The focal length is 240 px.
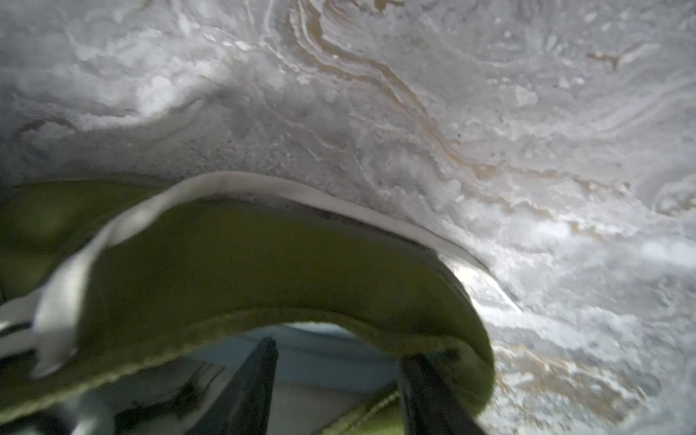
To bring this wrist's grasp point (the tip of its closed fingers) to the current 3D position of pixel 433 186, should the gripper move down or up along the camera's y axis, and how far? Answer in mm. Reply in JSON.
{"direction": "up", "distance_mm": 63}

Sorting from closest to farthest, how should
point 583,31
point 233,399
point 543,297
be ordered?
point 233,399
point 583,31
point 543,297

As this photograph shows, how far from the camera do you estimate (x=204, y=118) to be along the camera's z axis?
0.417 feet

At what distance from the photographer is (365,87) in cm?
11.6

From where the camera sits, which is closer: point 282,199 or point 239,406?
point 239,406

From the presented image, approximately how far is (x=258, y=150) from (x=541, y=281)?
0.16m

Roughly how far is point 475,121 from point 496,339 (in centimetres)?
11.2

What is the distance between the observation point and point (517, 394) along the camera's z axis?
0.469ft

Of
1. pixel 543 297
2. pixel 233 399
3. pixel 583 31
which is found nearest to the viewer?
pixel 233 399

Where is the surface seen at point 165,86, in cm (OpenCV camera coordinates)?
(-8.9, -6.1, 12.6)

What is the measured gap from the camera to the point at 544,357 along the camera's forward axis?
0.14 m

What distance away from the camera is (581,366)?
5.32 inches

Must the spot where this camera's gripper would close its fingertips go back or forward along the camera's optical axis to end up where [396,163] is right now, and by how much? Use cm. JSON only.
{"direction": "forward", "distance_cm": 2.7}

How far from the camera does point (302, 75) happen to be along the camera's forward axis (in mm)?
118

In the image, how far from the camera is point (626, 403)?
0.449 feet

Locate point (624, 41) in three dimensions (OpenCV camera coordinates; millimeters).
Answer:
(121, -67, 103)

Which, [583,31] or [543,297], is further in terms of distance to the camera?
[543,297]

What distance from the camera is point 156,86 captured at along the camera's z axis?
0.13 metres

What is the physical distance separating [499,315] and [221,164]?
17.0cm

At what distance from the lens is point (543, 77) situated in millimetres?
108

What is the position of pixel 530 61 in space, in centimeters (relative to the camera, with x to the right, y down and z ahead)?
(8.5, -6.2, 10.7)

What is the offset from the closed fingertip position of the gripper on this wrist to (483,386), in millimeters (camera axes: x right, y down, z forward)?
(57, 13, 0)

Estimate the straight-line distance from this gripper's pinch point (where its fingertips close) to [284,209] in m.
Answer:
0.07

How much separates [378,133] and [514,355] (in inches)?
5.46

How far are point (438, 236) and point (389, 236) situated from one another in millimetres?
25

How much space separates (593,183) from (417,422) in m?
0.13

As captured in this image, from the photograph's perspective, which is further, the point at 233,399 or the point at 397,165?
the point at 397,165
